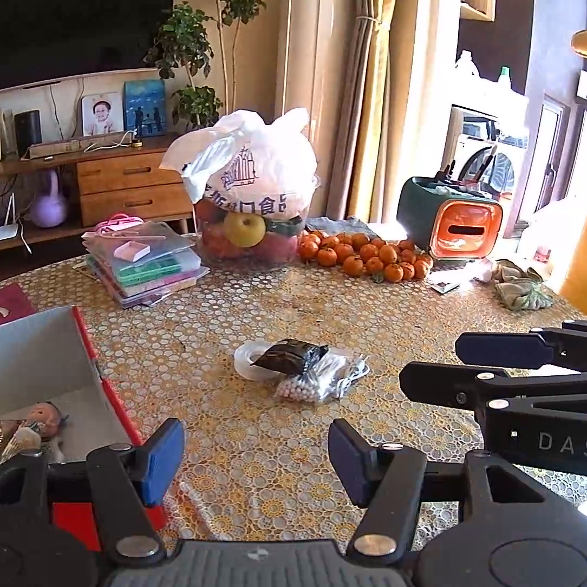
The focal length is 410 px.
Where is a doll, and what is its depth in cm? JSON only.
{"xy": [44, 416], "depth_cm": 35.2}
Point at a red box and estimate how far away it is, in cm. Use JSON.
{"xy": [98, 367], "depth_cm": 32.2}
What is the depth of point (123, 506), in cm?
7.0
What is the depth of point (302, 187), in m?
0.614
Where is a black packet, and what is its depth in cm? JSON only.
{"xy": [288, 356], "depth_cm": 43.6}
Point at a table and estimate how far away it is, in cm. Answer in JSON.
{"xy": [396, 315], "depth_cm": 59.3}
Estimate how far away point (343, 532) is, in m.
0.314
